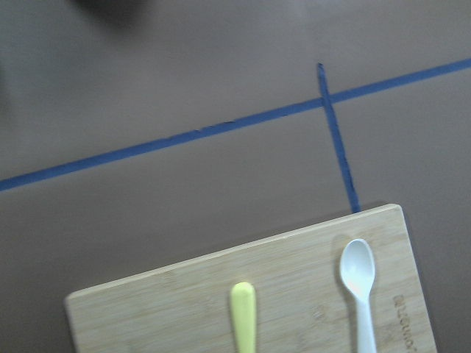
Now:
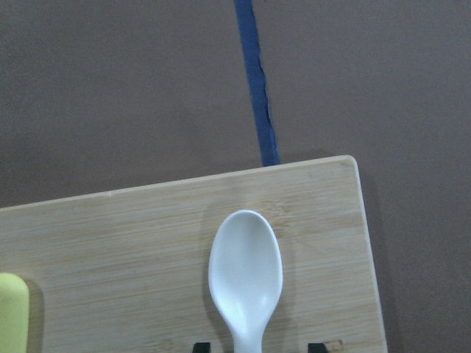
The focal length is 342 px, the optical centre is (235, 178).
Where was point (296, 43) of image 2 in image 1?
[362, 146]
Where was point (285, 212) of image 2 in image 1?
[370, 236]
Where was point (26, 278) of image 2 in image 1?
[251, 283]
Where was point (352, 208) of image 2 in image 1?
[402, 230]
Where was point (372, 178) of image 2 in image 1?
[406, 212]
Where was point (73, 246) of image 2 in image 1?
[270, 265]
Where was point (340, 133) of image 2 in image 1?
[388, 191]
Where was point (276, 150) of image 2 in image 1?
[358, 203]
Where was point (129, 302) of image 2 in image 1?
[301, 289]
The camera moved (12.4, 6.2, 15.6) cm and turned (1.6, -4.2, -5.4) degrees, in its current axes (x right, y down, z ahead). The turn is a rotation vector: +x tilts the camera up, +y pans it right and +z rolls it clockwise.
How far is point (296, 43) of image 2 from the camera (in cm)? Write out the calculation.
In image 1: (362, 146)
Lens distortion: small
With the camera's turn undone = (362, 146) rotated by (-1.6, 4.2, 5.4) degrees = (393, 168)
Shift in y = 168 - 43 = 125 px
Pixels from centre = 168 - 178 = -10 px
Depth = (focal length * move down - pixels from centre * move ahead) / shift = (342 * 6.2 - (-10) * 15.6) / 125 = (2120.4 - (-156)) / 125 = 2276.4 / 125 = 18.2 cm
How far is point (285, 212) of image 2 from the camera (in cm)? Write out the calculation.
In image 1: (370, 236)
Lens distortion: small
With the camera's turn undone = (370, 236) rotated by (-1.6, 4.2, 5.4) degrees = (394, 262)
Shift in x = 394 - 285 = 109 px
Pixels from centre = 394 - 235 = 159 px
Depth = (focal length * move right - pixels from centre * move ahead) / shift = (342 * 12.4 - 159 * 15.6) / 109 = (4240.8 - 2480.4) / 109 = 1760.4 / 109 = 16.2 cm
